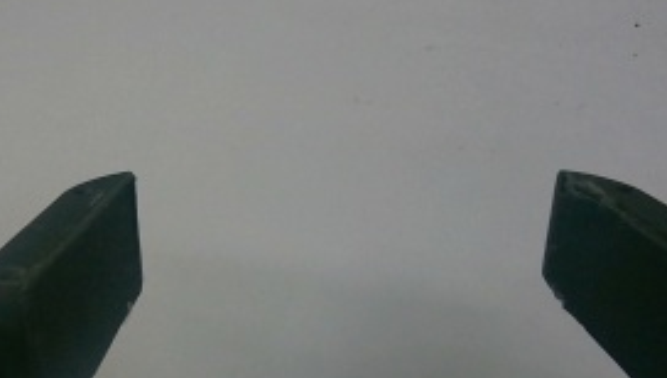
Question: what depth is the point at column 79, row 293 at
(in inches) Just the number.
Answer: 2.8

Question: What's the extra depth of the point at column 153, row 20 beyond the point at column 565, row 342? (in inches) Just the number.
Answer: 4.8

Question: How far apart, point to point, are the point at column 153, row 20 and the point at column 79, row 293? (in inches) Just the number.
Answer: 10.0

